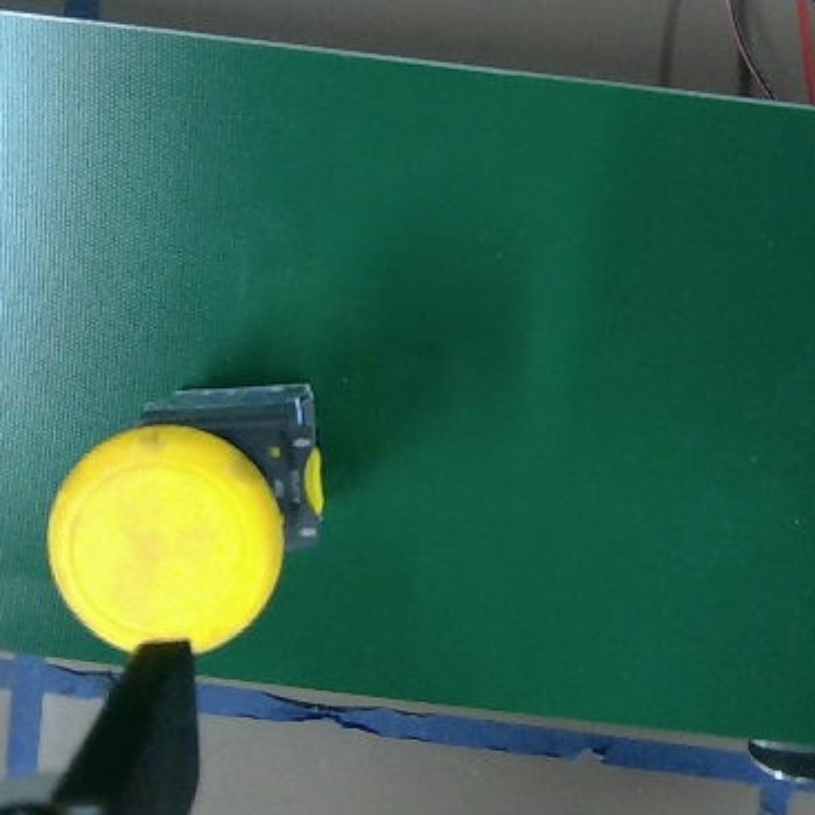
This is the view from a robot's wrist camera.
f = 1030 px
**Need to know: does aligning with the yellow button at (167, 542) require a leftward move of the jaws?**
Yes

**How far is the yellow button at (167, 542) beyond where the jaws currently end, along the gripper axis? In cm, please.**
2.9 cm

